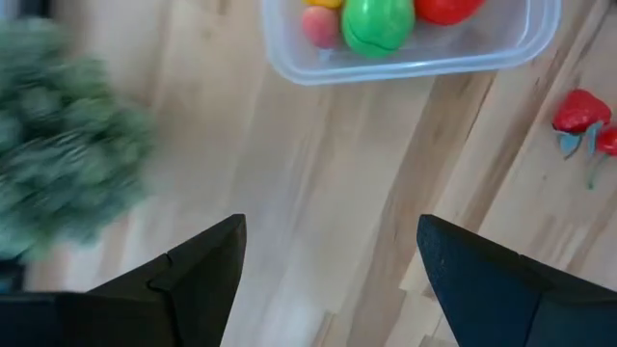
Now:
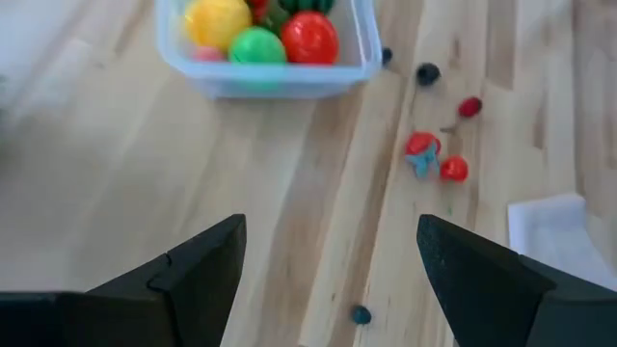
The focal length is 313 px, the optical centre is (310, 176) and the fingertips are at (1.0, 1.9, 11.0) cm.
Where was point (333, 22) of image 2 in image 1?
out of view
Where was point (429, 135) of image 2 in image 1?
[598, 106]
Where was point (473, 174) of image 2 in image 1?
out of view
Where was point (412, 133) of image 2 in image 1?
[572, 90]
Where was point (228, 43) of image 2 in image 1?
[340, 5]
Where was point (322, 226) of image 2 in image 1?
[433, 197]
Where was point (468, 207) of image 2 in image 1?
[615, 184]
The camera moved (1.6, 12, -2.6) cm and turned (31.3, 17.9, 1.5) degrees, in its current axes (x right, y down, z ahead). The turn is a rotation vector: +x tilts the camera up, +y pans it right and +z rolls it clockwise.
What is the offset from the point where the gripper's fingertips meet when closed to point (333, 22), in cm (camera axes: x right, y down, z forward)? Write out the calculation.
Match in image 1: out of view, so can't triangulate
Estimated depth ≈ 30.3 cm
Right of the camera = (x − centre x) × depth ÷ focal length = (333 − 310) × 30.3 ÷ 313 = 2.2 cm
Down from the camera = (y − centre y) × depth ÷ focal length = (22 − 176) × 30.3 ÷ 313 = -14.9 cm
From the fingertips = (right, down, depth) − fingertips = (2.2, -14.9, 30.3) − (1.0, 1.9, 11.0) = (1.2, -16.8, 19.3) cm
Would closing now pinch that exact spot? no
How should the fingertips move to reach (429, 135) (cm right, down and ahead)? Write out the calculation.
Match in image 1: (598, 106)
Lens distortion: small
With the camera's turn undone = (598, 106) rotated by (-31.3, -17.9, -1.5) degrees = (458, 275)
Parallax in y = 275 − 135 = 140 px
Pixels from centre = 275 − 176 = 99 px
Depth = (focal length × move down − pixels from centre × move ahead) ÷ parallax = (313 × 12 − 99 × (-2.6)) ÷ 140 = (3756 − (-257.4)) ÷ 140 = 4013.4 ÷ 140 = 28.7 cm
Right of the camera = (x − centre x) × depth ÷ focal length = (429 − 310) × 28.7 ÷ 313 = 10.9 cm
Down from the camera = (y − centre y) × depth ÷ focal length = (135 − 176) × 28.7 ÷ 313 = -3.8 cm
From the fingertips = (right, down, depth) − fingertips = (10.9, -3.8, 28.7) − (1.0, 1.9, 11.0) = (9.9, -5.7, 17.7) cm
Would closing now pinch that exact spot? no
